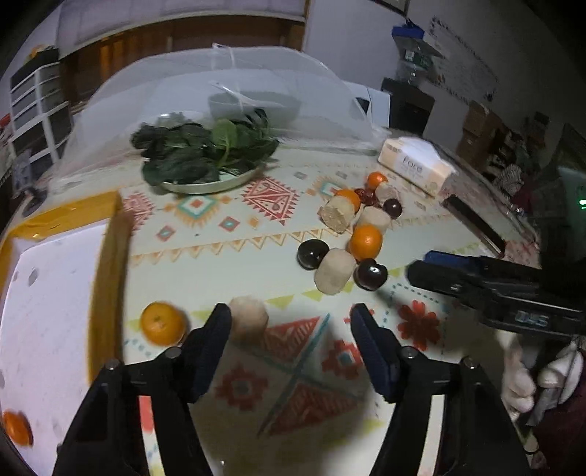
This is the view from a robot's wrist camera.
The pale cork-like cylinder near (249, 318) lies at roughly 5.8 inches from the camera.
Straight-line distance, the pale cork-like cylinder near (249, 318) to the yellow-rimmed tray near (106, 278): 4.7 inches.
In this image, the depth of the point at (444, 210) is roughly 13.0 inches.
In this image, the depth of the point at (281, 204) is roughly 10.5 inches.
Comparing the point at (236, 244) with the yellow-rimmed tray near (106, 278), the nearer to the camera is the yellow-rimmed tray near (106, 278).
